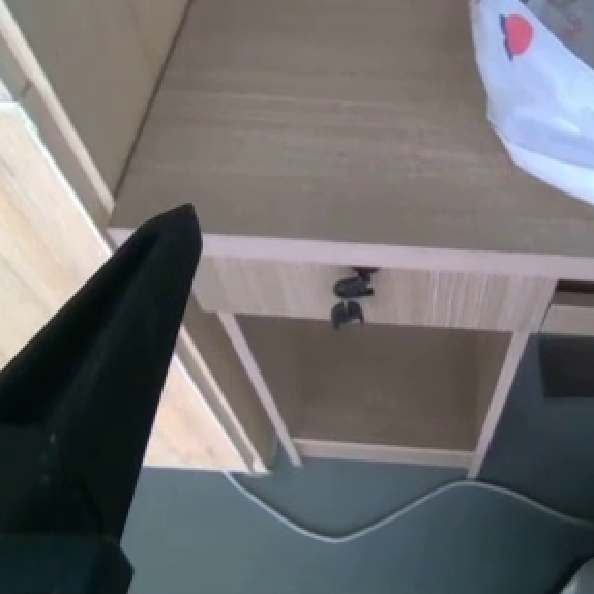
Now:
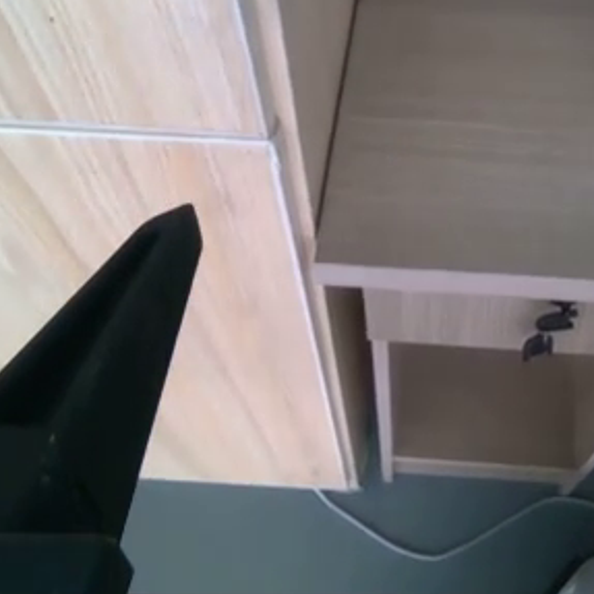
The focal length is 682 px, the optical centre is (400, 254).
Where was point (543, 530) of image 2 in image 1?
[448, 513]
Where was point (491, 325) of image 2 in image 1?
[310, 294]
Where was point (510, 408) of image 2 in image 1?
[414, 392]
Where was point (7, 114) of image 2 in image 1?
out of view
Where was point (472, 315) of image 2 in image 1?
[286, 282]
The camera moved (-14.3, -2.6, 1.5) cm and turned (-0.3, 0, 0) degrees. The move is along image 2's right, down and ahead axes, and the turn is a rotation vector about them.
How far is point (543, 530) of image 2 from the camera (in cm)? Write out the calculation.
In image 1: (448, 513)
Lens distortion: small
Corrected for the turn = (448, 513) rotated by (0.3, 0, 0) degrees = (448, 509)
Shift in x = 448 - 543 = -95 px
Pixels from centre = 448 - 400 = 48 px
Depth = (focal length * move right - pixels from centre * move ahead) / shift = (682 * (-14.3) - 48 * 1.5) / (-95) = (-9752.6 - 72) / (-95) = -9824.6 / (-95) = 103.4 cm
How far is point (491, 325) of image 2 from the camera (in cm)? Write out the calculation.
In image 1: (310, 294)
Lens distortion: small
Corrected for the turn = (310, 294) rotated by (0.3, 0, 0) degrees = (310, 290)
Shift in x = 310 - 491 = -181 px
Pixels from centre = 310 - 400 = -90 px
Depth = (focal length * move right - pixels from centre * move ahead) / shift = (682 * (-14.3) - (-90) * 1.5) / (-181) = (-9752.6 - (-135)) / (-181) = -9617.6 / (-181) = 53.1 cm
